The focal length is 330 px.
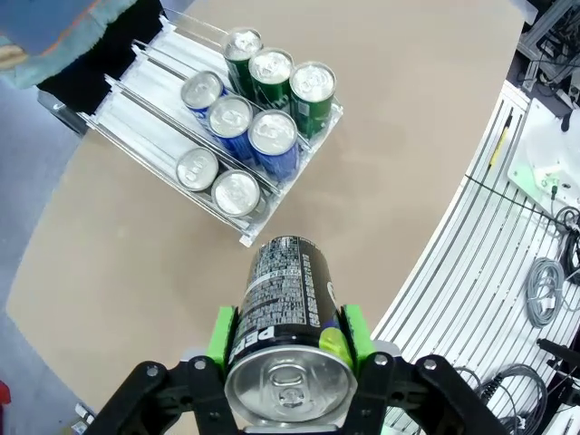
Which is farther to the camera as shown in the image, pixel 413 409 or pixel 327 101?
pixel 327 101

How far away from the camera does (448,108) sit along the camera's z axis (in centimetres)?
48.2

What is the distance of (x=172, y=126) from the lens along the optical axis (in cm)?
49.1

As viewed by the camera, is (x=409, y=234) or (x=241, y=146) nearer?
(x=241, y=146)

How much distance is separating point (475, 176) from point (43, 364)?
2101 mm

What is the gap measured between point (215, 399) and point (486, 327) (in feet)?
2.186

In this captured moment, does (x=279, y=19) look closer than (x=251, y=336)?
No

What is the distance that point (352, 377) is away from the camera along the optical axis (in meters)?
0.104

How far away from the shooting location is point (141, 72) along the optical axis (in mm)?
502

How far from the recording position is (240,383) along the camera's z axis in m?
0.106

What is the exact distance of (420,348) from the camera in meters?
0.570

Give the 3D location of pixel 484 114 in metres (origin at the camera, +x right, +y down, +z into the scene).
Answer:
(0.334, -0.183, 0.479)

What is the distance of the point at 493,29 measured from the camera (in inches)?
19.60

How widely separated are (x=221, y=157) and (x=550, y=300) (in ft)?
2.424

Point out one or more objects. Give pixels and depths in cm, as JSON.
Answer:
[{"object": "black can", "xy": [285, 300], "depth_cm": 12.8}, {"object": "rack", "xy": [119, 112], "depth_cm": 49.7}]

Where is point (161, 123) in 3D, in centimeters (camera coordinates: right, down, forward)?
(-21.4, -15.8, 49.1)

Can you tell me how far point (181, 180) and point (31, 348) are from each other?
6.004ft

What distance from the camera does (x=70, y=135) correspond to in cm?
145.3
